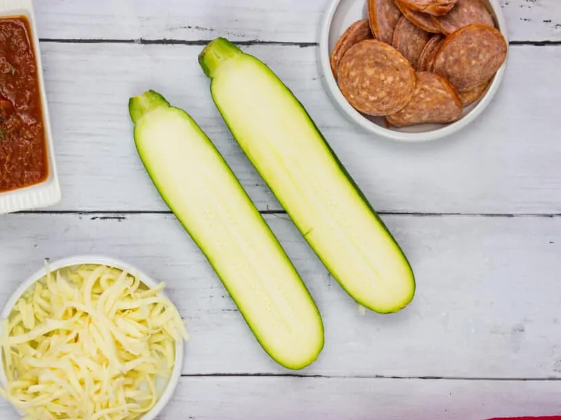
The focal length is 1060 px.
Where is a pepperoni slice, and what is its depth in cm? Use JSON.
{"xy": [376, 78], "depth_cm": 55.6}
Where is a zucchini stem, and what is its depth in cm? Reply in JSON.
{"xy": [217, 55], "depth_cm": 56.8}
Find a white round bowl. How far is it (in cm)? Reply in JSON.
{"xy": [143, 281], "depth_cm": 57.2}
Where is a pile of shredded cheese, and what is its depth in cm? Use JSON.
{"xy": [87, 352], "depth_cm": 55.6}
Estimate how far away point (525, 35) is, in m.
0.605
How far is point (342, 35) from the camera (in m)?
0.578
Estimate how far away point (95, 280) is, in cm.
56.8
